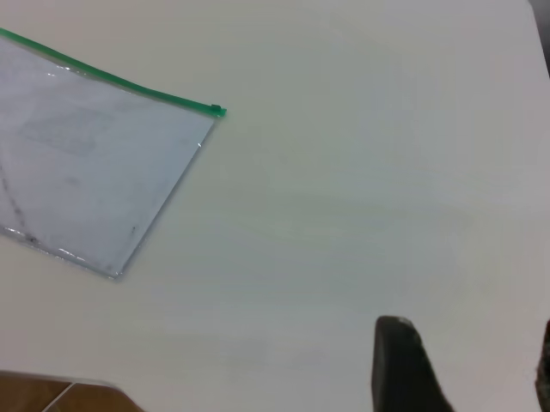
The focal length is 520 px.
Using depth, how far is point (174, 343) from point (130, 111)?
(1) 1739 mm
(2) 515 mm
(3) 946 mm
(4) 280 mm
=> 4
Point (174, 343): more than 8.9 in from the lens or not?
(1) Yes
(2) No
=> 1
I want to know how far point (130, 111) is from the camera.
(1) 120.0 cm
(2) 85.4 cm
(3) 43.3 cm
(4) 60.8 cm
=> 4
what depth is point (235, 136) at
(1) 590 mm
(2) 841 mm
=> 1
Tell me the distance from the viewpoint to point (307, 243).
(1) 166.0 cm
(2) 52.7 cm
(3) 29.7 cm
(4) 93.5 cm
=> 2
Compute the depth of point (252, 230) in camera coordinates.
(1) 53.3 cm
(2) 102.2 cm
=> 1
